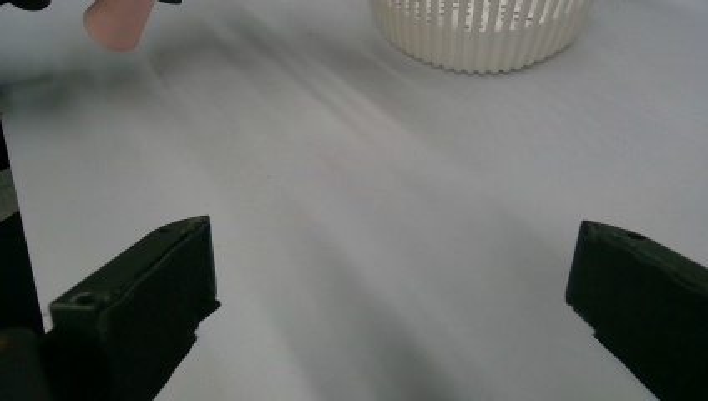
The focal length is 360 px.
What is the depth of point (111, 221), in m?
0.207
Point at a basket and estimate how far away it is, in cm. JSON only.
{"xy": [463, 35], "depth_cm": 20.5}
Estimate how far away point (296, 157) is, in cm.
21.0
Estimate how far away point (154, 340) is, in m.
0.064
